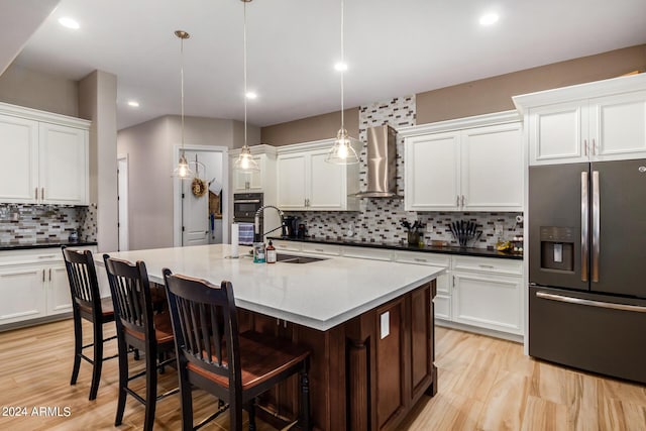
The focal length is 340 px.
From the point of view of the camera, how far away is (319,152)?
4957 millimetres

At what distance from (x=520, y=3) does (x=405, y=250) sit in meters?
2.46

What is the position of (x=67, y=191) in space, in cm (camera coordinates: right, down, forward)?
(-294, -28, 388)

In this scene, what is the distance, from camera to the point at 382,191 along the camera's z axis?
4.34m

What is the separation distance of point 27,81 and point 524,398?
18.4 ft

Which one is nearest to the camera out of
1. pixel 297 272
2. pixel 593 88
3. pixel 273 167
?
pixel 297 272

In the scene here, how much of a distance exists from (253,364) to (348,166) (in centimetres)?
353

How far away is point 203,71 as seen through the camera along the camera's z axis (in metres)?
3.78

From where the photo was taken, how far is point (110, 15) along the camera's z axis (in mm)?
2713

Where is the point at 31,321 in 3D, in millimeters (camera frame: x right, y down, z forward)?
(-3153, 1148, 3658)

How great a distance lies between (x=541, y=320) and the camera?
9.41 ft

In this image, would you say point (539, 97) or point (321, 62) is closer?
point (539, 97)

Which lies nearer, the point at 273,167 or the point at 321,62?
the point at 321,62

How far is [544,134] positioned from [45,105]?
17.1ft

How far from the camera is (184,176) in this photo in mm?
3326

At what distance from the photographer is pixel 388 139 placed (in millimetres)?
4312

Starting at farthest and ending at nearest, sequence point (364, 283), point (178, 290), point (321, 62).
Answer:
1. point (321, 62)
2. point (364, 283)
3. point (178, 290)

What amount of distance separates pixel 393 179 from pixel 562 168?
195cm

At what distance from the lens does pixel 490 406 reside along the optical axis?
2246 mm

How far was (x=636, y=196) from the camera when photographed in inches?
97.9

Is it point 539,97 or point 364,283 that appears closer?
point 364,283

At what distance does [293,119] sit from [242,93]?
1.30 metres

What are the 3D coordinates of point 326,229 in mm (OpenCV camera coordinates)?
(55, 221, 5293)
